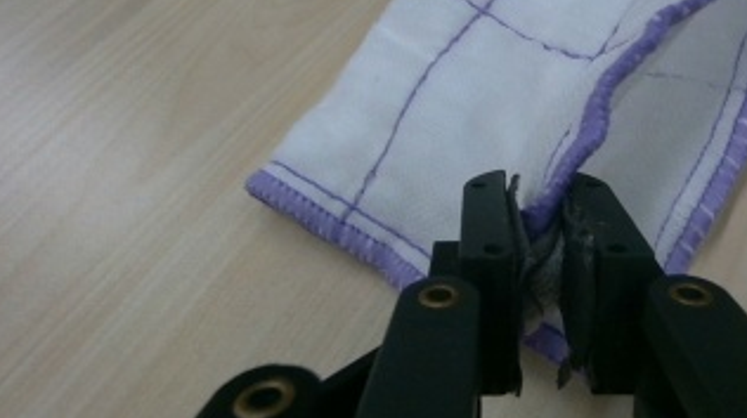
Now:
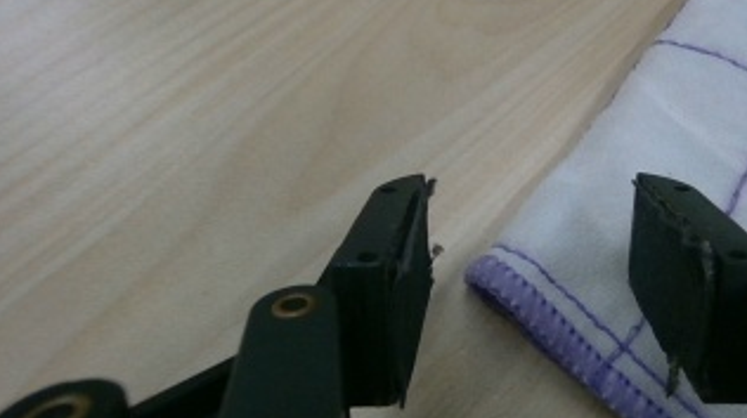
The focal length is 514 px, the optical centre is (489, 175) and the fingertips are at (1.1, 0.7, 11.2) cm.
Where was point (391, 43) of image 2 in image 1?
[217, 51]
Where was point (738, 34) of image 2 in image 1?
out of view
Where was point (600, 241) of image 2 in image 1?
[330, 140]
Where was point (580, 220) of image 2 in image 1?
[318, 129]
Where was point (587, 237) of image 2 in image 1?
[321, 139]
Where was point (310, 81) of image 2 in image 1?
[158, 92]
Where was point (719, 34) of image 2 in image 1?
out of view
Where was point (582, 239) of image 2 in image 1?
[318, 142]
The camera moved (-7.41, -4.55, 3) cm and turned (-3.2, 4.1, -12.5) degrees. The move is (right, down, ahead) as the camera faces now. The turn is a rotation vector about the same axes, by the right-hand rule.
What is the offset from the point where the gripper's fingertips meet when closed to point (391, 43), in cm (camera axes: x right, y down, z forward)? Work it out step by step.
Match in image 1: (217, 51)
Lens distortion: small
With the camera's turn undone = (217, 51) rotated by (3.2, -4.1, 12.5) degrees = (202, -49)
Disparity in x = 202 - 391 = -189 px
Pixels from centre = 202 - 489 = -287 px
Depth = (focal length × move right - pixels from centre × move ahead) / disparity = (514 × (-7.41) - (-287) × 3) / (-189) = (-3808.74 - (-861)) / (-189) = -2947.74 / (-189) = 15.6 cm
Right of the camera = (x - centre x) × depth / focal length = (391 - 489) × 15.6 / 514 = -3.0 cm
Down from the camera = (y - centre y) × depth / focal length = (43 - 175) × 15.6 / 514 = -4.0 cm
From the fingertips = (right, down, depth) - fingertips = (-3.0, -4.0, 15.6) - (1.1, 0.7, 11.2) = (-4.1, -4.7, 4.4) cm
Would the fingertips close on that exact spot? no
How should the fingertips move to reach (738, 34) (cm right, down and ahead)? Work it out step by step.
Match in image 1: out of view, so can't triangulate
Depth by eye ≈ 15.4 cm
Right of the camera = (x - centre x) × depth / focal length = (738 - 489) × 15.4 / 514 = 7.5 cm
Down from the camera = (y - centre y) × depth / focal length = (34 - 175) × 15.4 / 514 = -4.2 cm
From the fingertips = (right, down, depth) - fingertips = (7.5, -4.2, 15.4) - (1.1, 0.7, 11.2) = (6.4, -4.9, 4.2) cm
Would the fingertips close on that exact spot? no
